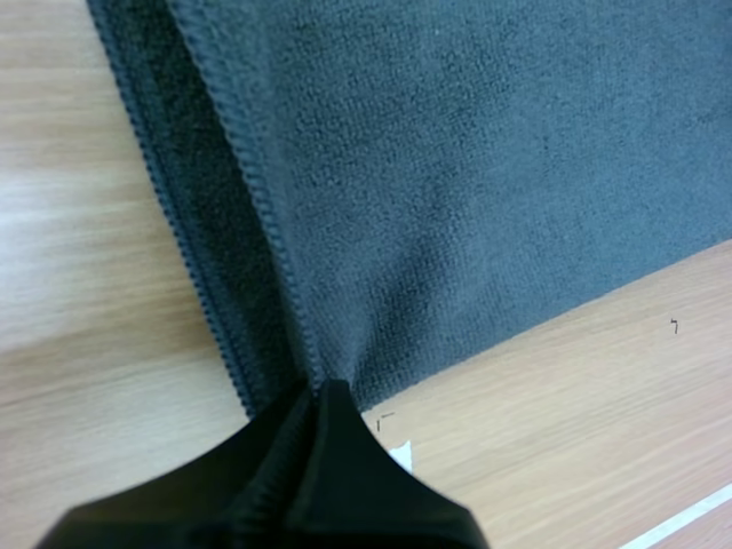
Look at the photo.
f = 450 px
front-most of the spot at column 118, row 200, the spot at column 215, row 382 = the spot at column 118, row 200
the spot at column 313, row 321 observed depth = 5 inches
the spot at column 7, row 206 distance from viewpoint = 4 inches
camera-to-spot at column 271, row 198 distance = 5 inches
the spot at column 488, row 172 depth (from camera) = 6 inches
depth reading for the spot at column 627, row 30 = 6 inches
